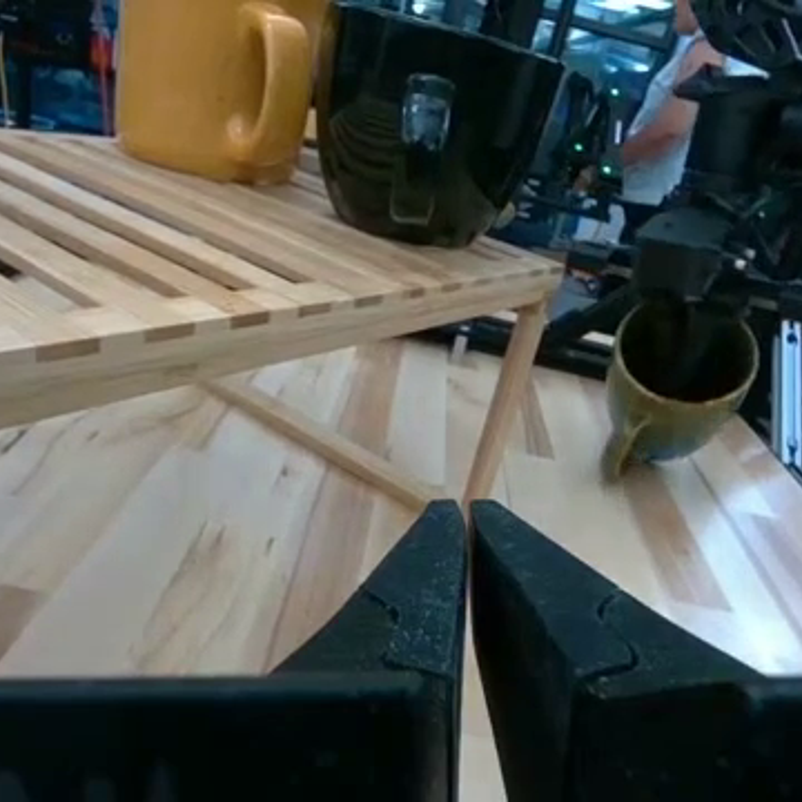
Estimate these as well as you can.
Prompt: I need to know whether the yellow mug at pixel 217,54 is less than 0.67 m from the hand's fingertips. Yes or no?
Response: yes

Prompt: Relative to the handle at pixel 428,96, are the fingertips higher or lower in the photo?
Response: lower

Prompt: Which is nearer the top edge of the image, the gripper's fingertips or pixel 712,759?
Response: the gripper's fingertips

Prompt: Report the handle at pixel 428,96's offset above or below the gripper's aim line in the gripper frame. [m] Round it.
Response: up by 0.07 m

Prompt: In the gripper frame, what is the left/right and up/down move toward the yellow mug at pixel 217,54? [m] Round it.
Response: left by 0.10 m, up by 0.10 m

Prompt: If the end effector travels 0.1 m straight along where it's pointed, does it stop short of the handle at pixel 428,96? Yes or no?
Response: yes

